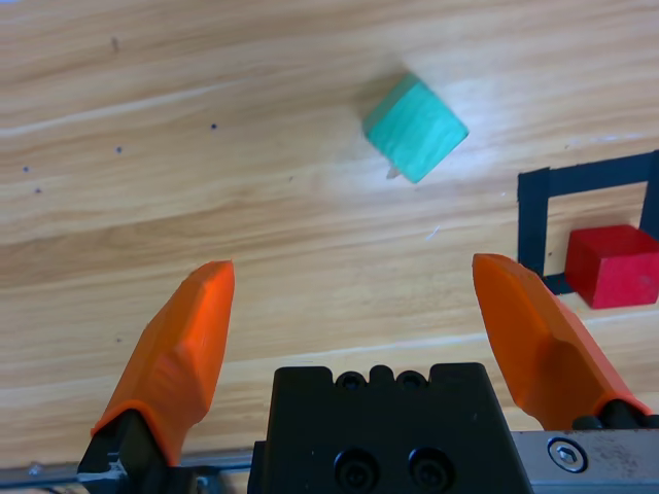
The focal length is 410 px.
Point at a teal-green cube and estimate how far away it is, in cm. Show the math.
Pixel: (414, 128)
Edges: (385, 156), (442, 101)
Apparent size = √((442 − 385)² + (156 − 101)²) = 79 px
Actual size ≈ 4.0 cm
Depth = focal length × actual size ÷ apparent size = 410 × 4.0 ÷ 79 = 20.8 cm
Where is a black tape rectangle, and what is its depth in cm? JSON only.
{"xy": [534, 211], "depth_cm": 27.5}
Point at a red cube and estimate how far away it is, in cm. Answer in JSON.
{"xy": [614, 268], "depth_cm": 24.8}
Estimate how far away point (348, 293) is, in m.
0.312
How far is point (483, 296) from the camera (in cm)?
13.0
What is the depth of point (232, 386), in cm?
36.3
